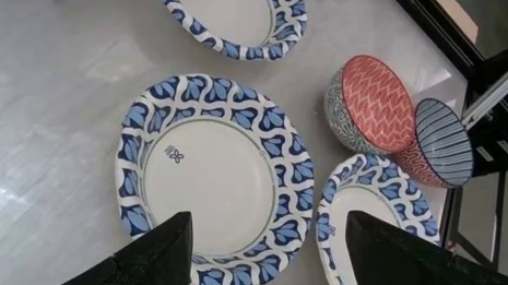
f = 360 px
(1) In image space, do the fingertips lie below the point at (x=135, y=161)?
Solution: Yes.
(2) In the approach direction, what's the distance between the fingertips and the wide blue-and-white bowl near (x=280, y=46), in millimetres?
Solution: 297 mm.
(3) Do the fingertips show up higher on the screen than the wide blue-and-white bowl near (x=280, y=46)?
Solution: No.
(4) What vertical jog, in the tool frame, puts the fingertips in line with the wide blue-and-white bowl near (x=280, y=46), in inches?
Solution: Up by 1.9 in.
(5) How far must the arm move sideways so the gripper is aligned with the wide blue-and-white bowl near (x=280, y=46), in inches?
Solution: Right by 1.3 in.
